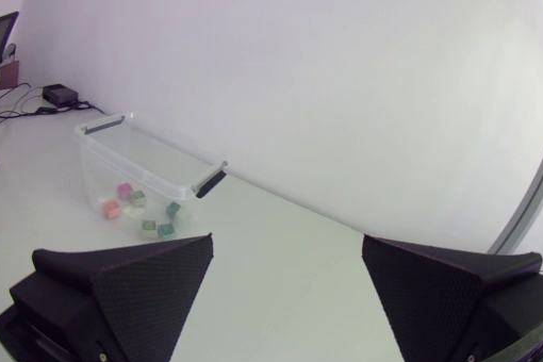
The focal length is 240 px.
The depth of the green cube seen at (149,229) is 365 mm.
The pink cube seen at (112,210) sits 370 mm from the camera.
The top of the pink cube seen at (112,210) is 58 mm above the table.
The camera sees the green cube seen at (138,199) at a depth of 331 mm.
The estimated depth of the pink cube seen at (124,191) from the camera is 331 mm.
